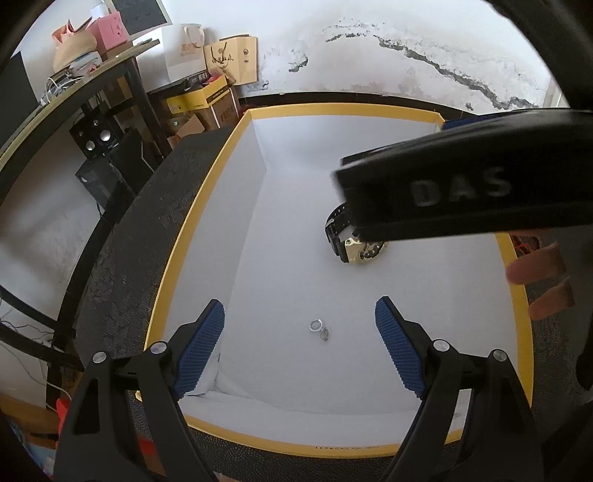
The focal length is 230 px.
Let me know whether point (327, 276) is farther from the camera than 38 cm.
nope
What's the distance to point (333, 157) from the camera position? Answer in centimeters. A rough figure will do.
29 cm
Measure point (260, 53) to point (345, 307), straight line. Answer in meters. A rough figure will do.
1.57 m
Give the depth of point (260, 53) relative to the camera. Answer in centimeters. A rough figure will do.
108 cm
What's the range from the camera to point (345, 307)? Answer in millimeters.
206 mm
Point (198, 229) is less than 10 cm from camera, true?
nope
